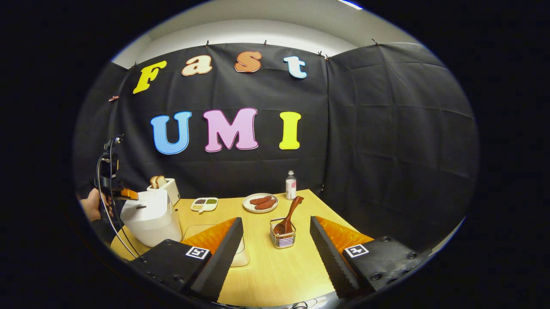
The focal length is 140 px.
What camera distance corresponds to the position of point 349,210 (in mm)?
899

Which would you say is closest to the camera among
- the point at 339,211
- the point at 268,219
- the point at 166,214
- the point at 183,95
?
the point at 166,214

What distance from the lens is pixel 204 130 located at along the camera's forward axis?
0.784m

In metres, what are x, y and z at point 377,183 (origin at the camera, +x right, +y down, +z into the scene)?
(0.685, 0.193, 0.725)

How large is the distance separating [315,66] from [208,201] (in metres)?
1.531

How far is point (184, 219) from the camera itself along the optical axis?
1.674ft

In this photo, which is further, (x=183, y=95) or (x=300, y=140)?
(x=300, y=140)

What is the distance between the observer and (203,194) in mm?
843

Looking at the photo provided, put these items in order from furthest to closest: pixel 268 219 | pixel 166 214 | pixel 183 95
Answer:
pixel 183 95 > pixel 268 219 > pixel 166 214

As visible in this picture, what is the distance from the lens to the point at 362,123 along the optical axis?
2.709ft

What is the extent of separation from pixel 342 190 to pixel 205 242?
1084 mm

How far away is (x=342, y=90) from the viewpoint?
3.075 ft

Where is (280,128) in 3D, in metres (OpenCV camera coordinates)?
(0.032, -0.242, 0.950)

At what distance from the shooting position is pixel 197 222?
503 mm

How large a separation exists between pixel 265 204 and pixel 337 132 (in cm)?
82.5

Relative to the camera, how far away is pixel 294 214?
0.608m

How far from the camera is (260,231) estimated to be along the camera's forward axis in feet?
1.612

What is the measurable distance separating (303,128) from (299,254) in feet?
3.023

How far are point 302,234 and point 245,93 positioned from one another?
3.215 feet

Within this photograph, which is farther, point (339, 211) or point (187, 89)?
point (339, 211)

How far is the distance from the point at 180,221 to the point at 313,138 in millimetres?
1093

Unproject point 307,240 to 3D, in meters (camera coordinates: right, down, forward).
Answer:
(0.117, 0.348, 0.412)

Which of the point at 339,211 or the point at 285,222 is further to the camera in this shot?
the point at 339,211
